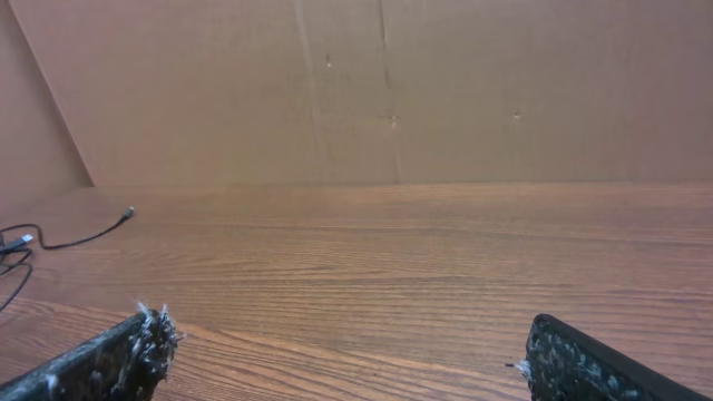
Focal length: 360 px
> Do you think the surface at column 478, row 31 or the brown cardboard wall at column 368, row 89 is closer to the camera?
surface at column 478, row 31
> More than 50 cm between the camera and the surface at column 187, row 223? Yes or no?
yes
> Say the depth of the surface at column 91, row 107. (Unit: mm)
827
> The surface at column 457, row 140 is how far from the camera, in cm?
59.2
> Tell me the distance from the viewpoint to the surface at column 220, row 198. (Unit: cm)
72.2
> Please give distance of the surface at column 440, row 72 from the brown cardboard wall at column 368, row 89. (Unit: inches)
4.7
